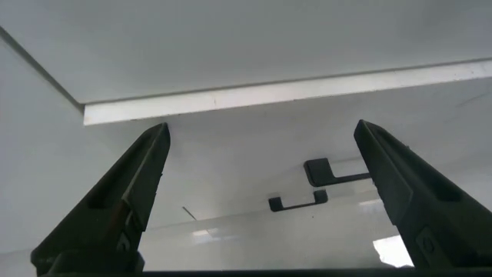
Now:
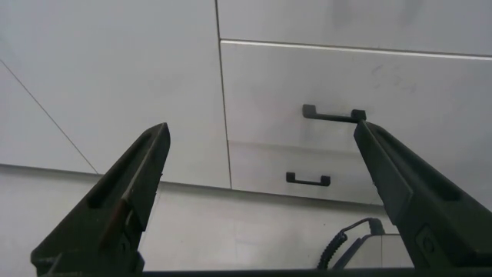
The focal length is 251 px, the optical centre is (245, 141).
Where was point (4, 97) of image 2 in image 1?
out of view
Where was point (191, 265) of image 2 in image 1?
out of view
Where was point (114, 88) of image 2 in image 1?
out of view
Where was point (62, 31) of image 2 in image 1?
out of view
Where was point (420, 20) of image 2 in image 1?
out of view
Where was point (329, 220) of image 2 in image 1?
[315, 215]
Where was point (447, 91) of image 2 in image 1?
out of view
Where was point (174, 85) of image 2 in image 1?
[32, 187]
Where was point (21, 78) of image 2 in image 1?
out of view
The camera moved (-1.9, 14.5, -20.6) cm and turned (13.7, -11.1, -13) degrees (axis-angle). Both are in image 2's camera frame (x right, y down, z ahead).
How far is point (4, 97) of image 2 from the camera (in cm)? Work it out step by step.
In image 1: out of view, so can't triangulate
Depth ≈ 48.8 cm
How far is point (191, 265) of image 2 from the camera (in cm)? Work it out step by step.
In image 1: out of view, so can't triangulate
Depth ≈ 65.5 cm
